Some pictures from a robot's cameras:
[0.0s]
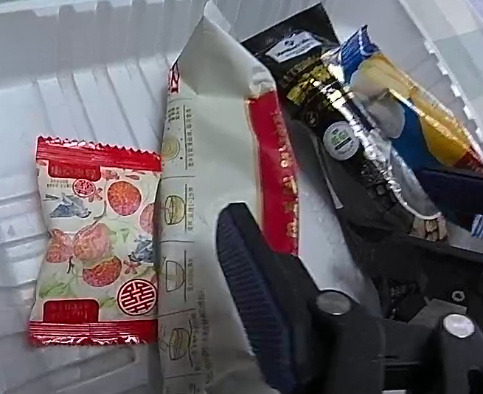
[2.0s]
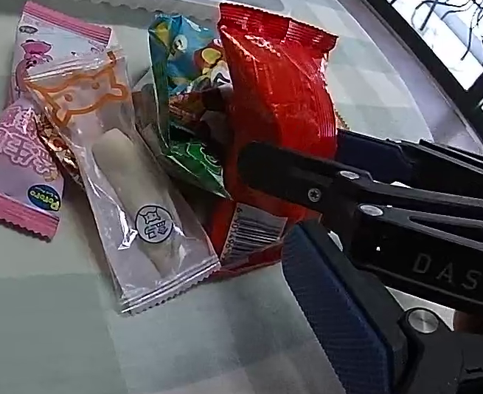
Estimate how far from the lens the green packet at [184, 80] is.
0.194 meters
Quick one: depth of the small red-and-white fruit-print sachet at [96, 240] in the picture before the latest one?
0.147 meters
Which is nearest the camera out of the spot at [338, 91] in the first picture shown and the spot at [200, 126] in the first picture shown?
The spot at [200, 126] in the first picture shown
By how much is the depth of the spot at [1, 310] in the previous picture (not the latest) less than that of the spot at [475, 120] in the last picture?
2.067 meters
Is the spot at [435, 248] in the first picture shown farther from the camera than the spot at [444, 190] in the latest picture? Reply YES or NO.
NO
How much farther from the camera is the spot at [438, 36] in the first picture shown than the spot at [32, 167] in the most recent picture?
0.164 meters
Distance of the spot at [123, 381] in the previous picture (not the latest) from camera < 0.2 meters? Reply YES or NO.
YES
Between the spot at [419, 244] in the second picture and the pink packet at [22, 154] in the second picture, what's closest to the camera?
The spot at [419, 244] in the second picture
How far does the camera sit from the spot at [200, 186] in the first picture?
0.161 meters
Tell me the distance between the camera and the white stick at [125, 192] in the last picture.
0.181 meters
